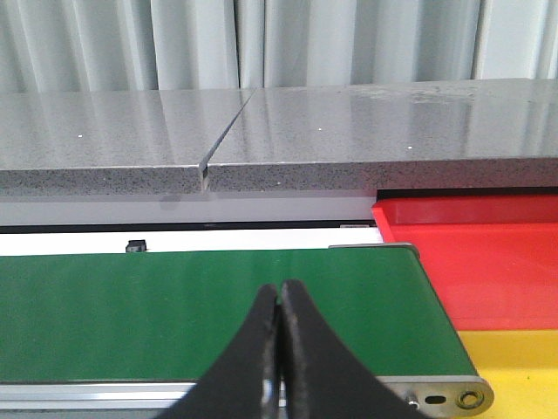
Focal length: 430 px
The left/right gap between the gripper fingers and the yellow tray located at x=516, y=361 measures eighteen centimetres right.
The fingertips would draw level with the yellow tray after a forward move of eighteen centimetres.
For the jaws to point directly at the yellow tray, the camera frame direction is down.
